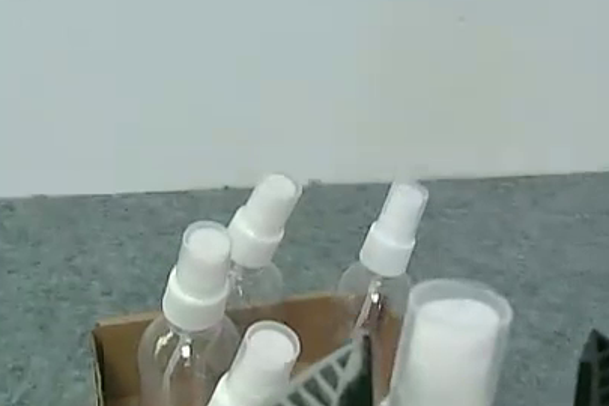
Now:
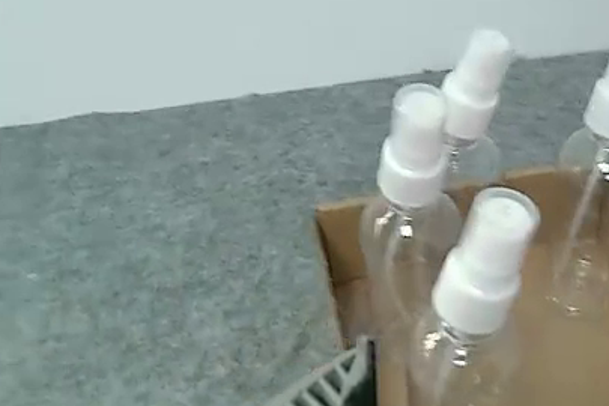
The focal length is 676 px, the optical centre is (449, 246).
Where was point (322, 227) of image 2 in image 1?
[100, 341]
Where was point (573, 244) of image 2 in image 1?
hidden
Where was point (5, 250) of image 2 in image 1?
out of view
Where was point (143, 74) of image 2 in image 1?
out of view
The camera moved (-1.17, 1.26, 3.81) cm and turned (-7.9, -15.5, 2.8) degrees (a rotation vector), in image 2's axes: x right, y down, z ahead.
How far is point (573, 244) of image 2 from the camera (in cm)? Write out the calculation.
In image 1: hidden, so can't triangulate
Depth by eye ~ 33.0 cm
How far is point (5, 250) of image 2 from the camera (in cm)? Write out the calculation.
In image 1: out of view, so can't triangulate
Depth by eye ~ 33.0 cm
